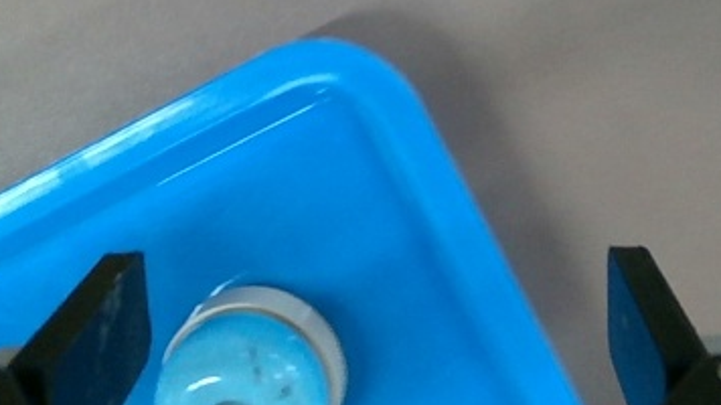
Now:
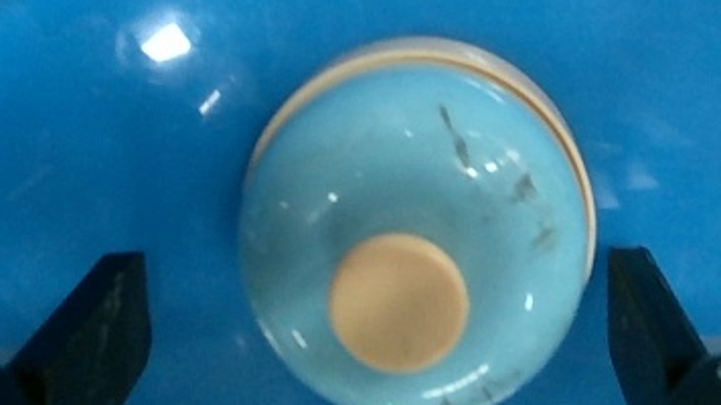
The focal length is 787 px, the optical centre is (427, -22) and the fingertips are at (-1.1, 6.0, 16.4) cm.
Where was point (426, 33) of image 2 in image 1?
[267, 284]
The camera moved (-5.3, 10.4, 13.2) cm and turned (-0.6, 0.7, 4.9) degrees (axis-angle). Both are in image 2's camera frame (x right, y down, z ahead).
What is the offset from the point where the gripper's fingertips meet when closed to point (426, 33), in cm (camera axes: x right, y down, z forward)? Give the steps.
Match in image 1: (267, 284)
Lens distortion: small
Without the rotation = (267, 284) rotated by (0.6, -0.7, -4.9) degrees = (284, 288)
Parallax in y = 288 − 33 = 255 px
Pixels from centre = 288 − (-22) = 310 px
Depth = (focal length × move down − pixels from centre × move ahead) ÷ parallax = (787 × 10.4 − 310 × 13.2) ÷ 255 = (8184.8 − 4092) ÷ 255 = 4092.8 ÷ 255 = 16.1 cm
Right of the camera = (x − centre x) × depth ÷ focal length = (426 − 427) × 16.1 ÷ 787 = 0.0 cm
Down from the camera = (y − centre y) × depth ÷ focal length = (33 − (-22)) × 16.1 ÷ 787 = 1.1 cm
Offset = (right, down, depth) − fingertips = (0.0, 1.1, 16.1) − (-1.1, 6.0, 16.4) = (1.1, -4.9, -0.3) cm
Between the fingers? no
